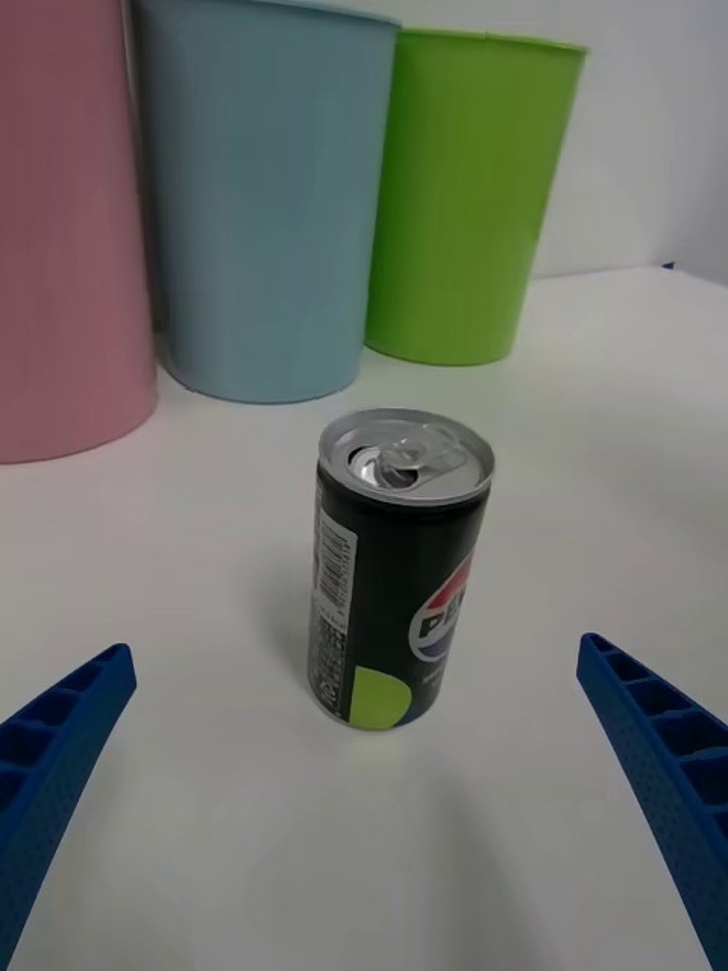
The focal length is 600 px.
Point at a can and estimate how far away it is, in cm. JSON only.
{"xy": [398, 518], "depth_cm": 15.9}
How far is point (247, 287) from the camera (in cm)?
36.8
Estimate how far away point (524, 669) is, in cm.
23.9
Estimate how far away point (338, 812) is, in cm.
18.6
